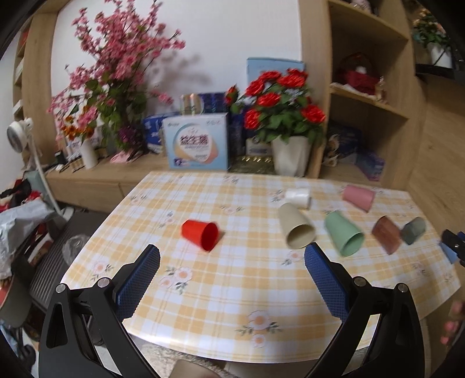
<question>With +z pointing forward from the camera, does the boxed product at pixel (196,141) have the greater z coordinate compared with the beige cup at pixel (299,233)?</question>
<answer>yes</answer>
<question>To find the red cup at pixel (202,234) in the image after spotting the green cup at pixel (348,238), should I look left or right?</question>
<answer>left</answer>
<question>Which of the red cup at pixel (202,234) or the boxed product could the wrist camera touch with a longer straight move?</question>
<answer>the boxed product</answer>
<question>Reading the image line by line, starting at the top like a page of text, which of the green cup at pixel (348,238) or the boxed product comes earlier?</question>
<answer>the boxed product</answer>
<question>If you cut the picture in two and binned the half with the green cup at pixel (348,238), which half, right or left, did you bin?</question>
<answer>right</answer>
<question>Held up as a printed transparency and seen from its reverse side, which side of the boxed product would the beige cup at pixel (299,233) be on, left or right?</question>
<answer>left</answer>
